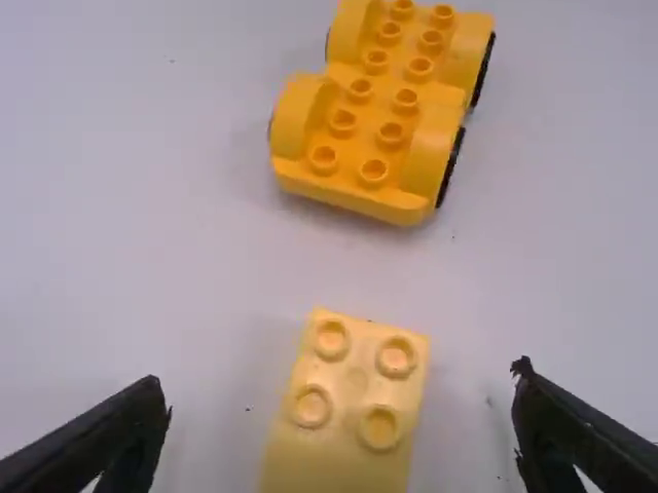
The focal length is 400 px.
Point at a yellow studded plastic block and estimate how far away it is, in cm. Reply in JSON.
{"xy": [341, 439], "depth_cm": 8.3}
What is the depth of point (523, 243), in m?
0.132
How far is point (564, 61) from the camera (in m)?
0.170
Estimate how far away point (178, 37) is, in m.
0.193
